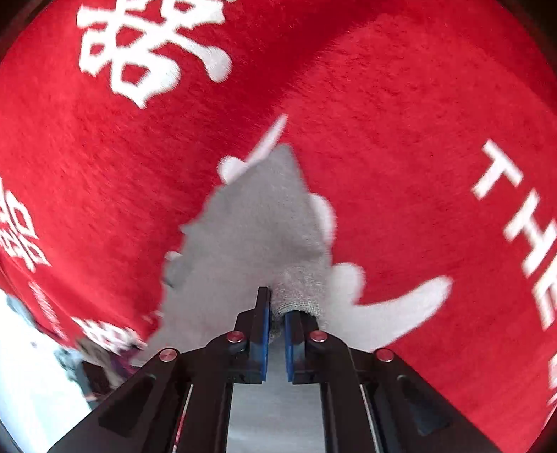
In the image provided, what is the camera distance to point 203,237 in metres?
0.262

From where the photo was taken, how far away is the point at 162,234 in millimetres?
265

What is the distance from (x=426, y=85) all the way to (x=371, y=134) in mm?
61

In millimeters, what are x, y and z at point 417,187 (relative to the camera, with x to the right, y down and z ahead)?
(82, -24, 109)

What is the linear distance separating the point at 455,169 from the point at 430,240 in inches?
1.78

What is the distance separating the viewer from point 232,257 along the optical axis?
8.47 inches

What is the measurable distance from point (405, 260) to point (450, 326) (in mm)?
48

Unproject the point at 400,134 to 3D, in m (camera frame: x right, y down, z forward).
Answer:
(0.080, -0.061, 0.118)

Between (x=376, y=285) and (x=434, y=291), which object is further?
(x=376, y=285)

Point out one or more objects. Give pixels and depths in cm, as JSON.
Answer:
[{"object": "red cloth", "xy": [422, 103], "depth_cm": 10.7}]

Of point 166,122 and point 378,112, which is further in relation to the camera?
point 166,122

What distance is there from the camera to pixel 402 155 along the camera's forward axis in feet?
0.384

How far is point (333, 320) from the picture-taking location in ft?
0.428

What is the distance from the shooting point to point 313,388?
0.118 m

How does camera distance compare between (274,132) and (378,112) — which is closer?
(378,112)

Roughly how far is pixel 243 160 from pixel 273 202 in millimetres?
74

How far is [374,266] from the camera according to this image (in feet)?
0.396

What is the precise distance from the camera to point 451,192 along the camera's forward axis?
93 mm
